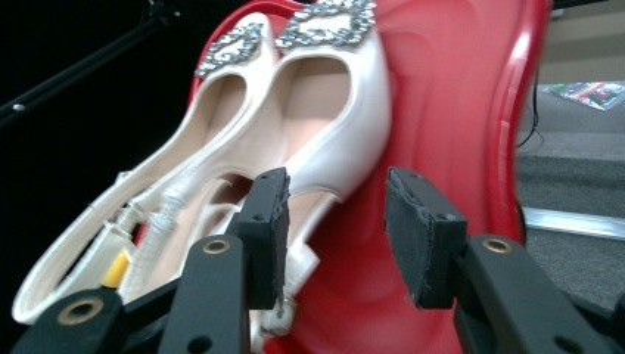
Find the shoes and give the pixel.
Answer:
(295, 126)

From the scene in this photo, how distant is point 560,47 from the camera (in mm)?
1156

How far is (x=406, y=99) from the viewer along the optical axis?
195mm

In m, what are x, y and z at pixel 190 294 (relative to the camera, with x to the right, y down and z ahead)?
(-0.021, 0.021, 0.056)

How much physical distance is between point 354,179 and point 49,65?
1.26 meters

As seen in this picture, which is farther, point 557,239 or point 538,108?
point 538,108

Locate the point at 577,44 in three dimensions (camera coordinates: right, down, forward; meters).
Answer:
(0.938, -0.465, 1.124)

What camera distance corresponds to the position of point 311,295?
0.19 meters

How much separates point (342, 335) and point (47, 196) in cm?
128.4

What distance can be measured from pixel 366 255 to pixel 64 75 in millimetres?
1276

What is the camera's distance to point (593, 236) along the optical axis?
1.13 meters

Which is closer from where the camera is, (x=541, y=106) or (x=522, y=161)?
(x=522, y=161)

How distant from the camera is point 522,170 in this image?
55.44 inches

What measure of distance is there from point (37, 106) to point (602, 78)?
6.375ft

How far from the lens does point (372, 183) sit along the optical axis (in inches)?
7.48

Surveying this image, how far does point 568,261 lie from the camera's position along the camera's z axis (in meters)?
1.10

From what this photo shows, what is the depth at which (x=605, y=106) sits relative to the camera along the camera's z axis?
150.2 cm

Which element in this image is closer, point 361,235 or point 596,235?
point 361,235
